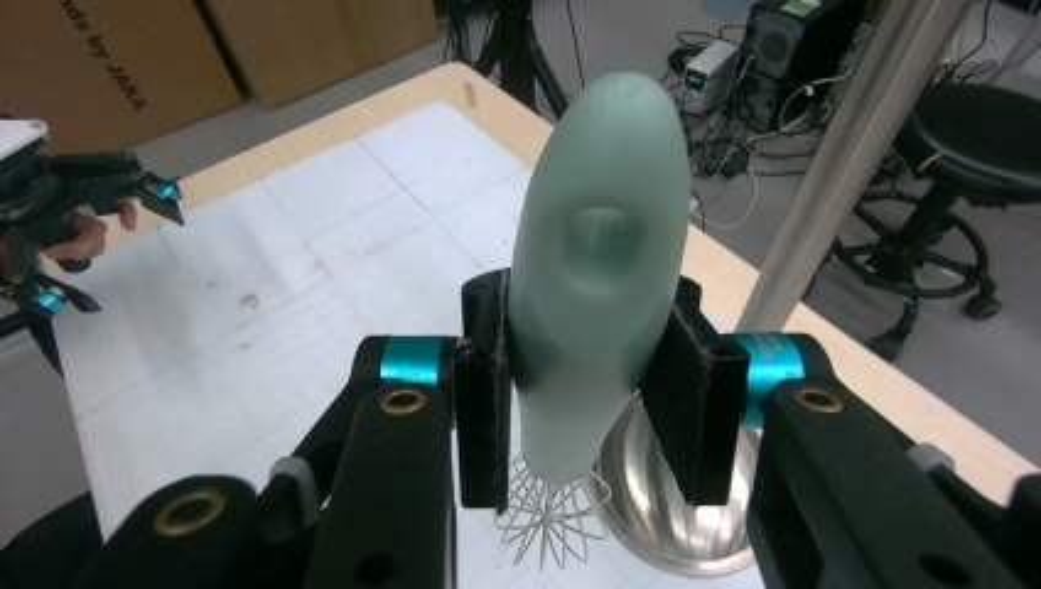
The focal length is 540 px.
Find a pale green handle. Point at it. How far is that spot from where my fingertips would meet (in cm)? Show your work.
Where the fingertips would meet: pixel (562, 324), depth ≈ 11.2 cm
Pale green handle: pixel (602, 234), depth ≈ 7.6 cm
Forward = object depth - fingertip depth = 7.6 - 11.2 = -3.6 cm
Right of the fingertips ≈ 0.3 cm
Down from the fingertips ≈ -1.5 cm
Distance = √(forward² + right² + down²) = √((-3.6)² + 0.3² + (-1.5)²) = 3.9 cm
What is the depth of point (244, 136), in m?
1.822
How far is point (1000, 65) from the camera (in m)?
1.656
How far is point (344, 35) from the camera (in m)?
1.925
